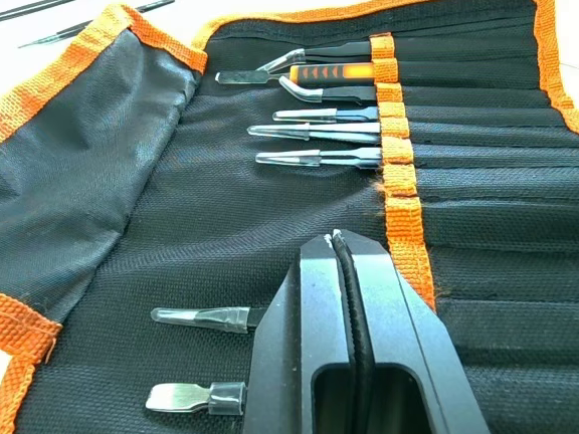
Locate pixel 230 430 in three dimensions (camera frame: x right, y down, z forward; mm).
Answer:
(-14, 49, 90)

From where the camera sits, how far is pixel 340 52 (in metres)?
0.187

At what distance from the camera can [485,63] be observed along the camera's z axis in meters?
0.171

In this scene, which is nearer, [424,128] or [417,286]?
[417,286]

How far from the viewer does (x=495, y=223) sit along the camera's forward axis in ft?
0.368

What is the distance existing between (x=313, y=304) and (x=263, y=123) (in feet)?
0.377

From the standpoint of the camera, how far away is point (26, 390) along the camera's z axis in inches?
3.78

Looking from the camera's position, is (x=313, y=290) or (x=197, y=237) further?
(x=197, y=237)

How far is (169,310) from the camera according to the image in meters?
0.110

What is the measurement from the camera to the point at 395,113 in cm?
15.6

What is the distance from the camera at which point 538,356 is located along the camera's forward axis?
91 mm

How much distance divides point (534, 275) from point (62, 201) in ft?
0.466

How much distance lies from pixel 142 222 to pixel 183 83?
0.077 metres

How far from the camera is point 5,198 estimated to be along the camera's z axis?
0.394 ft

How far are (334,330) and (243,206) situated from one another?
0.263ft

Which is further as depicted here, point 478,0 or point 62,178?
point 478,0

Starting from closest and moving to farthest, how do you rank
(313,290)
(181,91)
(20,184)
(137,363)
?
(313,290) → (137,363) → (20,184) → (181,91)

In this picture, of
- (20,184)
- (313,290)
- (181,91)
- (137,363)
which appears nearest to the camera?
(313,290)

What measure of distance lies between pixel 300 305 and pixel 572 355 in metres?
0.071

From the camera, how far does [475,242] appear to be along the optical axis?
0.113m

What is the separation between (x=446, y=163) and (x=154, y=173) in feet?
0.352

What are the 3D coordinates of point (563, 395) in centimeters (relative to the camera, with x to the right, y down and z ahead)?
(6.0, 3.9, 8.4)

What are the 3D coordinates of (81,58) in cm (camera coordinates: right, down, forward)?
(-8.3, -6.3, 15.7)
